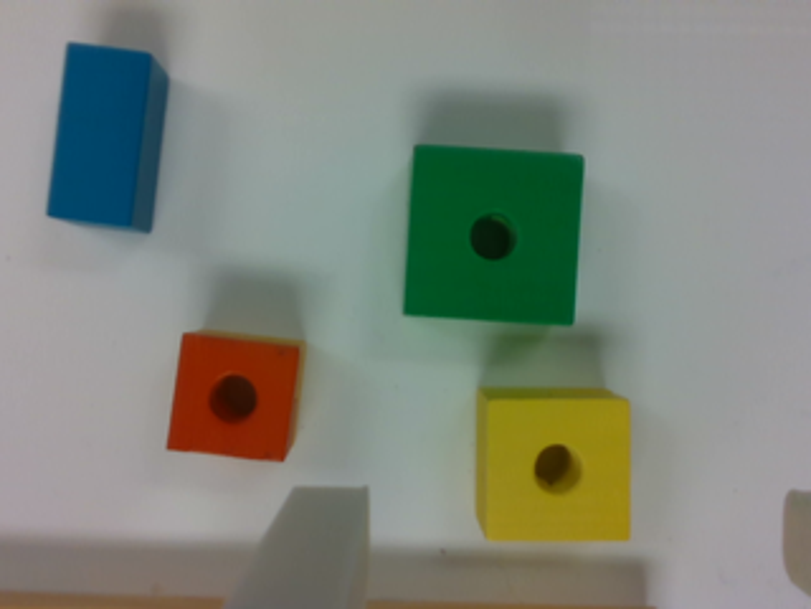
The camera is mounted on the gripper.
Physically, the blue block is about 0.06m in length.
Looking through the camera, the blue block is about 0.26m away.
